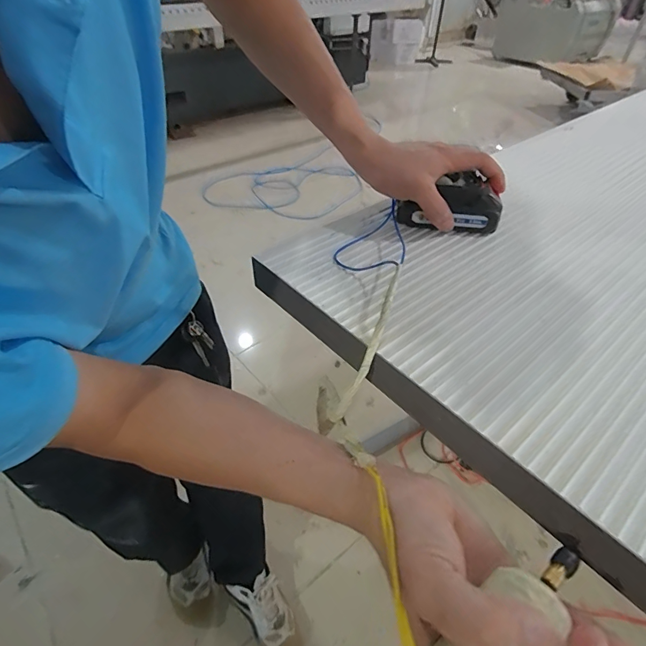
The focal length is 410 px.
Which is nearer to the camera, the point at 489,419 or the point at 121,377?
the point at 489,419

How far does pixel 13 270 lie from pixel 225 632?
1.11 m

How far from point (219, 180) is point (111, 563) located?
2.19 meters

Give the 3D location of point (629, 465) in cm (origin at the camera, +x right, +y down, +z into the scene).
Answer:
(20.3, 9.5, 27.3)

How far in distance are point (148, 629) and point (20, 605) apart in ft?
1.14

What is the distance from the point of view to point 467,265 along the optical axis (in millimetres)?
432

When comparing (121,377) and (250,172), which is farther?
(250,172)

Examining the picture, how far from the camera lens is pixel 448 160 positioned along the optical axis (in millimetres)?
444

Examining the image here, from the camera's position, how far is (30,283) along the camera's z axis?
0.898ft

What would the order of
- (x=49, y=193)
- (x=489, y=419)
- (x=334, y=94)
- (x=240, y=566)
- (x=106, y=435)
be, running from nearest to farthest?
(x=49, y=193) < (x=489, y=419) < (x=106, y=435) < (x=334, y=94) < (x=240, y=566)

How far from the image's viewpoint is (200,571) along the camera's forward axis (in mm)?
1030

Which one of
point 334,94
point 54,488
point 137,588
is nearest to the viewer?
point 334,94

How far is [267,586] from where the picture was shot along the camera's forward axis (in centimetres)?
97.2

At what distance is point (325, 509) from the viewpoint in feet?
0.92

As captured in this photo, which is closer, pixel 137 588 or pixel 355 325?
pixel 355 325

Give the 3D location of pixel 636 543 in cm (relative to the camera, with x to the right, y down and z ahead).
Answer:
(17.8, 12.6, 23.5)

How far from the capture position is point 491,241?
18.27 inches

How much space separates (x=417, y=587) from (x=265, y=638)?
0.93 metres

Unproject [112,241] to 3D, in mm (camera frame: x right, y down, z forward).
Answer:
(-157, -61, 308)

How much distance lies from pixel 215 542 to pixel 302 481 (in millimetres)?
799

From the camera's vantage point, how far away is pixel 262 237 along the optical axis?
7.685 feet

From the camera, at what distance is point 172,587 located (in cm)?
102.2

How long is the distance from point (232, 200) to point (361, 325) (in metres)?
2.32
